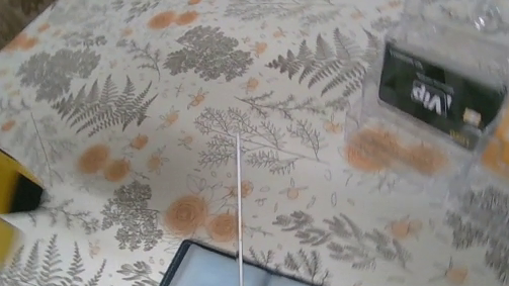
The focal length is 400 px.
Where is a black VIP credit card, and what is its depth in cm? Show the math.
Pixel: (453, 103)
Opposite edges: (380, 77), (492, 120)
Size in pixels = √((492 - 380)² + (120 - 77)²) = 120 px
Actual size ≈ 8.7 cm
Distance from the camera = focal length × actual size / size in pixels = 400 × 8.7 / 120 = 29.0 cm
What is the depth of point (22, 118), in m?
0.520
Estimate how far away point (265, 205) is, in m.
0.339
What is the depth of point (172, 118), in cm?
43.4
